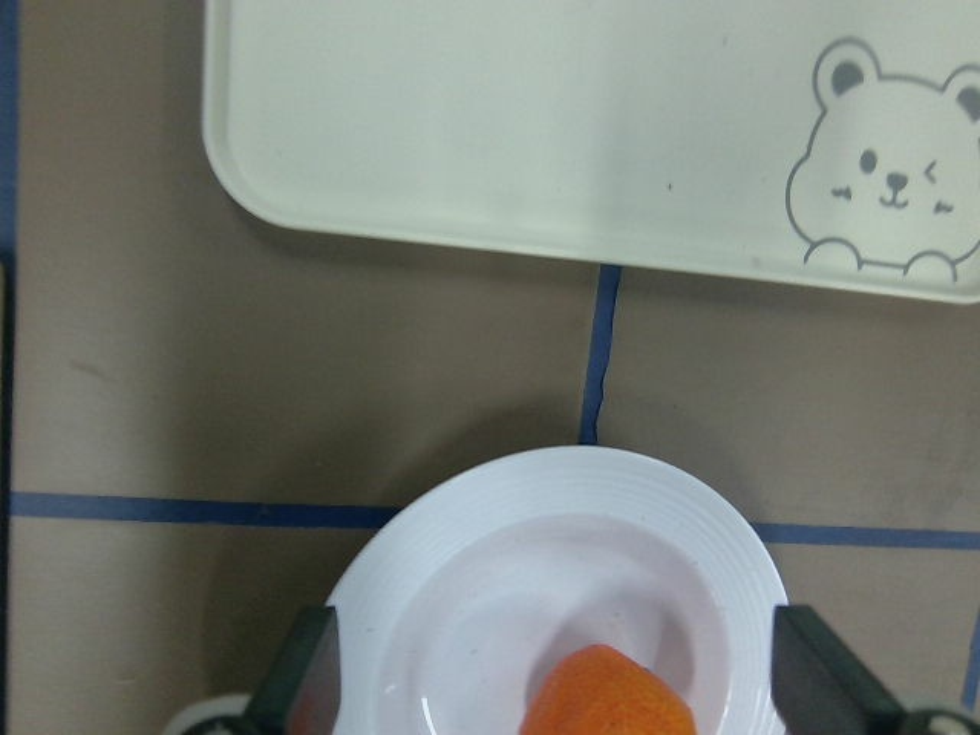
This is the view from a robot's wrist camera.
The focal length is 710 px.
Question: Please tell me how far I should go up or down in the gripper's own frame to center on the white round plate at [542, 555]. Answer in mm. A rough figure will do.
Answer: 44 millimetres down

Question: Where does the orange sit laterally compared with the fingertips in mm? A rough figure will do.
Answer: 33 millimetres right

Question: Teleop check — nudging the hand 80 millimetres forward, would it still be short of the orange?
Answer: yep

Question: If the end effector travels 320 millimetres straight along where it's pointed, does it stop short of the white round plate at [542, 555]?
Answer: nope

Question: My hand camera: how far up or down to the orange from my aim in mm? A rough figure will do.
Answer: 102 millimetres down

